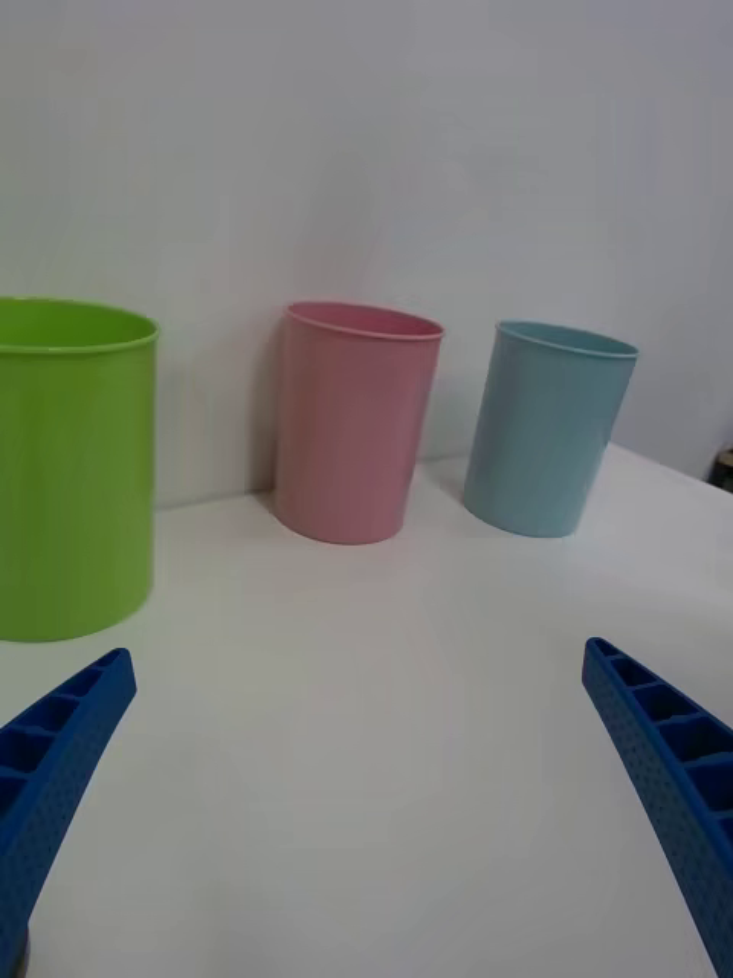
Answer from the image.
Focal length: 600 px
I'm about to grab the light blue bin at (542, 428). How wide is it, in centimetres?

14.5 centimetres.

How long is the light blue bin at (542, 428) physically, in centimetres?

26.7 centimetres.

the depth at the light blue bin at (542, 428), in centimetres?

64.7 centimetres.

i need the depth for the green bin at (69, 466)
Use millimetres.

387 millimetres.

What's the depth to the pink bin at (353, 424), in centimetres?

56.3 centimetres.

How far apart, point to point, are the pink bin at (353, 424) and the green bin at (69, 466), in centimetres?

25.7 centimetres.

